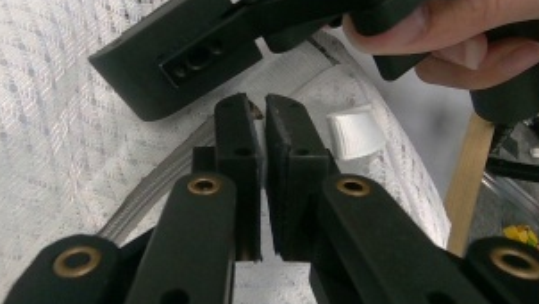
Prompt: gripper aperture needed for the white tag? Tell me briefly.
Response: It's about 1.5cm across.

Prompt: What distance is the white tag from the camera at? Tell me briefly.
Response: I'd estimate 12.4cm.

